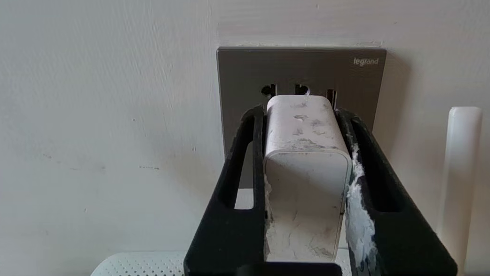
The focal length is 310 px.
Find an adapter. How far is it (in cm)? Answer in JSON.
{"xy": [307, 165], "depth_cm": 9.2}
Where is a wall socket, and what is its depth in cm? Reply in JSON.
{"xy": [241, 70], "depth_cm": 15.7}
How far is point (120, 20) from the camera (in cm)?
15.1
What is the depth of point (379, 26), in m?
0.154
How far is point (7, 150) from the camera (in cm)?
18.4
